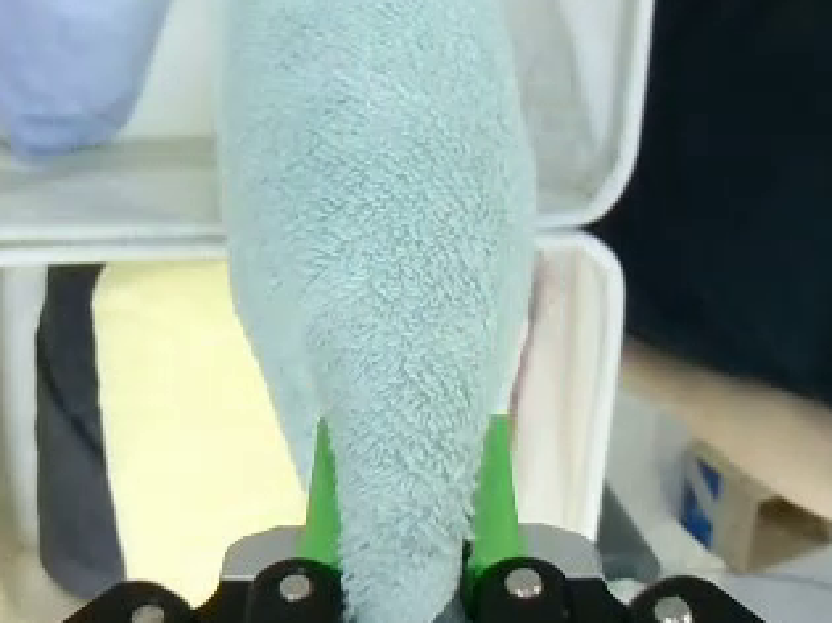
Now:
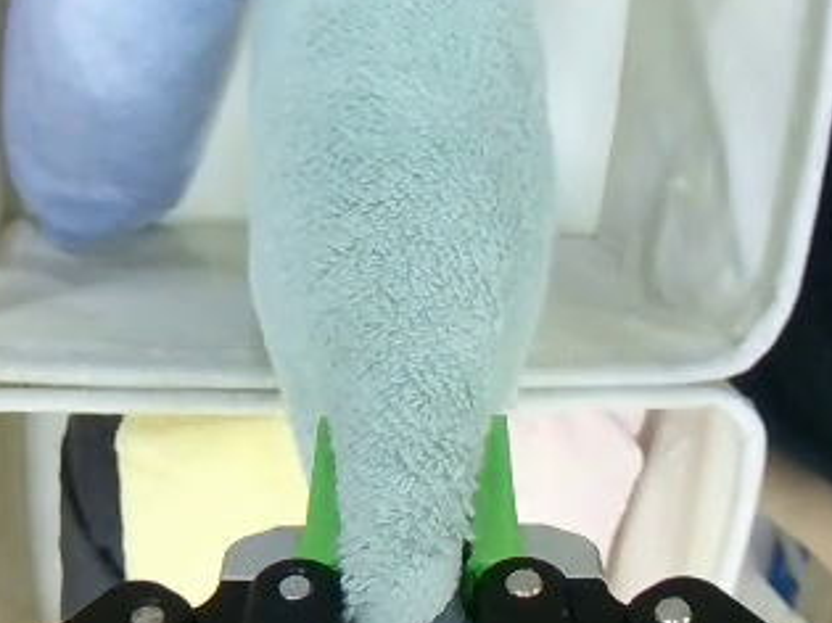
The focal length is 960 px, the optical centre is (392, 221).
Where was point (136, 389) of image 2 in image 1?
[113, 241]
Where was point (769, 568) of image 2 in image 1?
[681, 513]
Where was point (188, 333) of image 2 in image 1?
[151, 202]
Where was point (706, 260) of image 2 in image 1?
[564, 139]
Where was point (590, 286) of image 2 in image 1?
hidden
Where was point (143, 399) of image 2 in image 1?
[120, 248]
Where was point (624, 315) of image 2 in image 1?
hidden
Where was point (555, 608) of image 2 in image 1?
on the gripper
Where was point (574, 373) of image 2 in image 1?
hidden
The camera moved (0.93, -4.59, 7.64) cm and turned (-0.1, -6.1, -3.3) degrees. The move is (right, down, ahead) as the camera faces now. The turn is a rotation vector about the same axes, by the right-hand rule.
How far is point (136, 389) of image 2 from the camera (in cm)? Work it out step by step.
In image 1: (113, 241)
Lens distortion: too large to triangulate
Depth by eye: about 26.2 cm
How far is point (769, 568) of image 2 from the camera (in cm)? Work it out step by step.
In image 1: (681, 513)
Lens distortion: too large to triangulate
Depth by eye: about 163.4 cm
